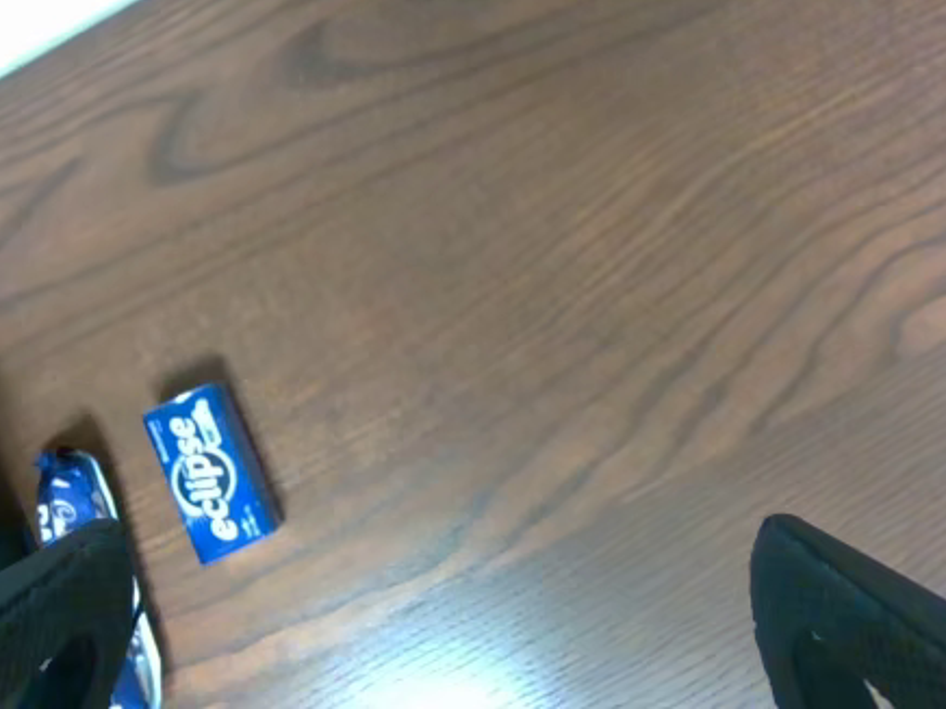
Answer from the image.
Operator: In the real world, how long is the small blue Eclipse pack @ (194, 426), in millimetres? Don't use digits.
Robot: seventy-six millimetres
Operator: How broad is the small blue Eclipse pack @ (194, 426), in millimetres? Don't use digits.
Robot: forty-two millimetres
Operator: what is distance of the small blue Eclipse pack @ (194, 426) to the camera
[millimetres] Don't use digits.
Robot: three hundred thirty-three millimetres
